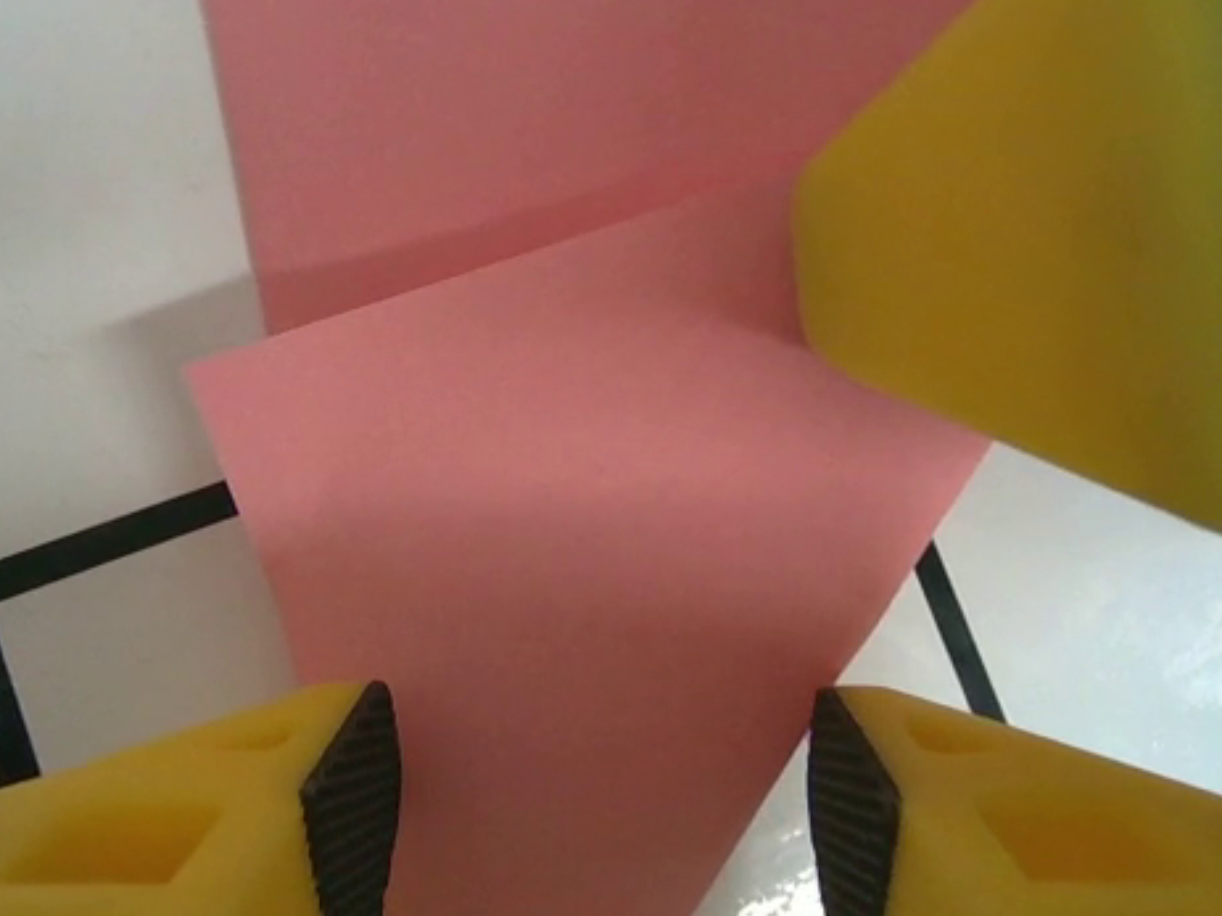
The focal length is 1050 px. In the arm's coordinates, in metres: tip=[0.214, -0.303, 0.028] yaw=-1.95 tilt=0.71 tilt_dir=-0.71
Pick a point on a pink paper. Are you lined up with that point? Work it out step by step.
Pink paper: at (560, 492)
Where the gripper would land, going straight down: (561, 709)
Error right in the image ≈ 0.000 m
Error up in the image ≈ 0.022 m
Image right, in the arm's axes = (cos(yaw), sin(yaw)) = (cos(-1.95), sin(-1.95)) = (-0.370, -0.929)
Image up, in the arm's axes = (-sin(yaw), cos(yaw)) = (0.929, -0.370)
Move = error right × image right + error up × image up = 0.000 × (-0.370, -0.929) + 0.022 × (0.929, -0.370) = (0.020, -0.008) m
Target = tip + move = (0.214, -0.303) + (0.020, -0.008) = (0.234, -0.311) m
Distance to move = √(0.020² + (-0.008)²) = 0.022 m
Lined up (within 0.02 m)? 0.022 ≥ 0.02, so no
